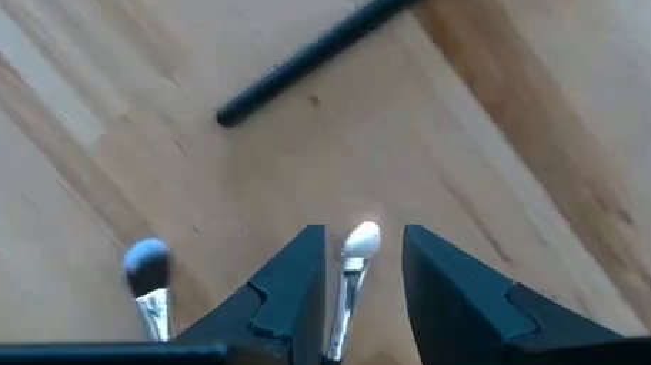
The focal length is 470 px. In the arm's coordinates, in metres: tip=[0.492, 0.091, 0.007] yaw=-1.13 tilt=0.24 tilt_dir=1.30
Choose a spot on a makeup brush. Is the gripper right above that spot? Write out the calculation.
Makeup brush: pixel (149, 254)
Spot straight below the gripper: (376, 226)
Error right in the picture: about -0.061 m
Error up in the picture: about -0.011 m
Picture right, in the arm's axes = (cos(yaw), sin(yaw)) = (cos(-1.13), sin(-1.13)) = (0.427, -0.904)
Picture up, in the arm's axes = (-sin(yaw), cos(yaw)) = (0.904, 0.427)
Move = error right * picture right + error up * picture up = -0.061 * (0.427, -0.904) + (-0.011) * (0.904, 0.427) = (-0.036, 0.050) m
Target = tip + move = (0.492, 0.091) + (-0.036, 0.050) = (0.456, 0.141) m
Length of the move = sqrt((-0.036)^2 + 0.050^2) = 0.062 m
Lined up (within 0.02 m)? 0.062 >= 0.02, so no
